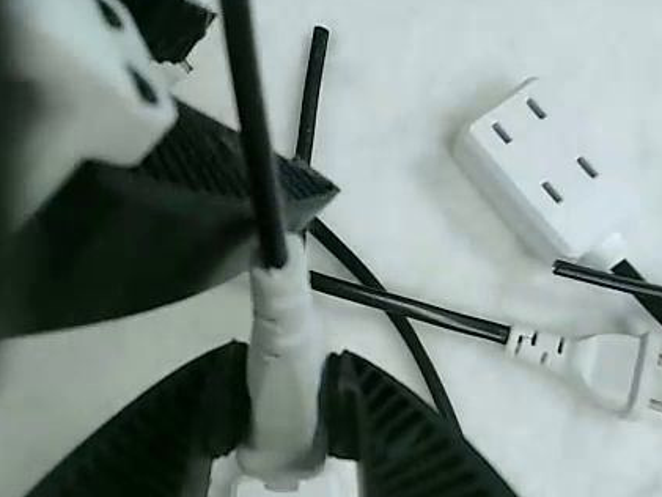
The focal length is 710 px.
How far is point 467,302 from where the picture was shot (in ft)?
0.679

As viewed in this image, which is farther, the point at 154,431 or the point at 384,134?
the point at 384,134

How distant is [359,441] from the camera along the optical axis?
0.360 feet

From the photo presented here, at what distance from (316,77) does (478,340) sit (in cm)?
9.6

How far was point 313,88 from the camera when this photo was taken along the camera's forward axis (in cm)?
22.6

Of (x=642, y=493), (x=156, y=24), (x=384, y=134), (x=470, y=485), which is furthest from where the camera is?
(x=384, y=134)

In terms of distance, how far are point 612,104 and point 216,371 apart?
0.539 ft

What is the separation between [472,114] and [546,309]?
66 millimetres

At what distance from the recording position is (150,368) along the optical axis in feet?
0.662

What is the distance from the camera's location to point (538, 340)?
203 millimetres

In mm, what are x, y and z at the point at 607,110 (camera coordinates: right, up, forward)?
(86, 43, 227)

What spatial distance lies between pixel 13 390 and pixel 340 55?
5.68 inches

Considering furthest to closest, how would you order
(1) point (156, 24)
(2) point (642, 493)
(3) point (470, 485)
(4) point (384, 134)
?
1. (4) point (384, 134)
2. (2) point (642, 493)
3. (1) point (156, 24)
4. (3) point (470, 485)

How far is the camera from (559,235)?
0.685 feet

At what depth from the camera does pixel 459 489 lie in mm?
95

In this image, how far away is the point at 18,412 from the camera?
19.8cm

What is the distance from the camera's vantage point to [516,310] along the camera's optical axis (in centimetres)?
20.6

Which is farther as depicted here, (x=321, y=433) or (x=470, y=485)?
(x=321, y=433)

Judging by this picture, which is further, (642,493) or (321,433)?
(642,493)

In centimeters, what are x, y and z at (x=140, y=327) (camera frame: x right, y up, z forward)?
(-5.6, -2.3, 20.6)

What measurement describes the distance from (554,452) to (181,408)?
0.121 metres

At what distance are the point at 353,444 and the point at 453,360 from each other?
9.2 centimetres

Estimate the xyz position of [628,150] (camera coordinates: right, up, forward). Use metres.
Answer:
(0.091, 0.030, 0.222)
